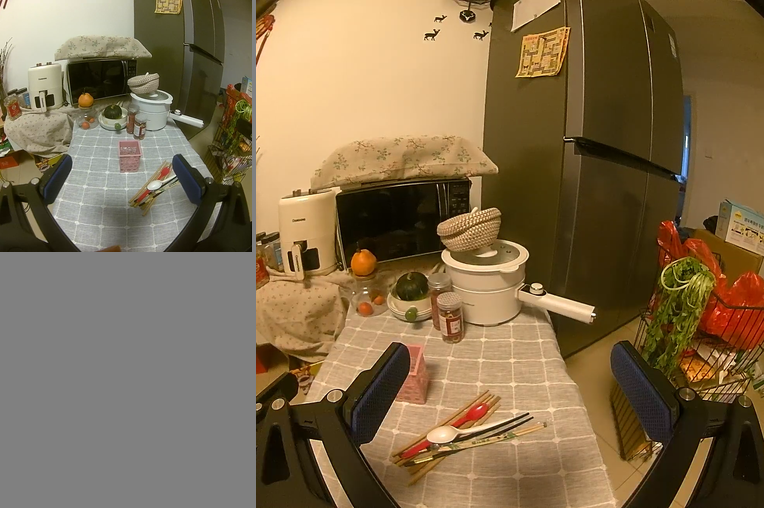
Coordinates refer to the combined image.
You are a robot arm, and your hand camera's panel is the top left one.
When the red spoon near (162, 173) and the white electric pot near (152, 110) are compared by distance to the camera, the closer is the red spoon.
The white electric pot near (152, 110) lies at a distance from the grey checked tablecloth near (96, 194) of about 437 millimeters.
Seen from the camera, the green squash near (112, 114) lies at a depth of 620 millimeters.
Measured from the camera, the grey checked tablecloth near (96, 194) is 333 millimeters away.
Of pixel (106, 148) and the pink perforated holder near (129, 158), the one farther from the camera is pixel (106, 148).
